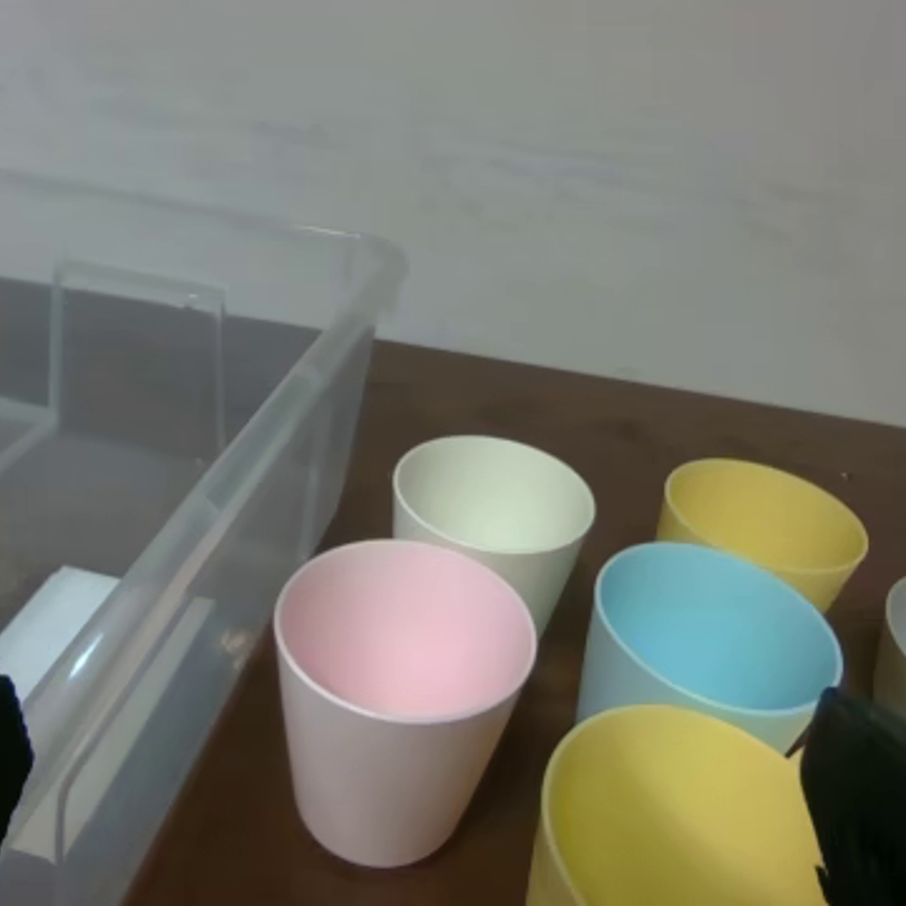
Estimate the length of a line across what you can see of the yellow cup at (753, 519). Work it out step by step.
True size ≈ 7.8 cm
Opposite edges: (666, 481), (856, 564)
Size in the image = √((856 - 666)² + (564 - 481)²) = 207 px
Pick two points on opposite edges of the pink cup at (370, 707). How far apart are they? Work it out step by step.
True size ≈ 9.9 cm
Opposite edges: (313, 833), (443, 550)
Size in the image = √((443 - 313)² + (833 - 550)²) = 311 px
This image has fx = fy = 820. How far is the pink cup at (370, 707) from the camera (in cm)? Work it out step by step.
Depth = focal length · true size / size in the image = 820 · 9.9 / 311 = 26.1 cm
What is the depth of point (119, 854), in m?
0.23
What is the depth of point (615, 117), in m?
0.53
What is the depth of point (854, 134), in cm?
51.7
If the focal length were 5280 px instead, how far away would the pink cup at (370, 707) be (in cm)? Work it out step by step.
Depth = focal length · true size / size in the image = 5280 · 9.9 / 311 = 168.1 cm
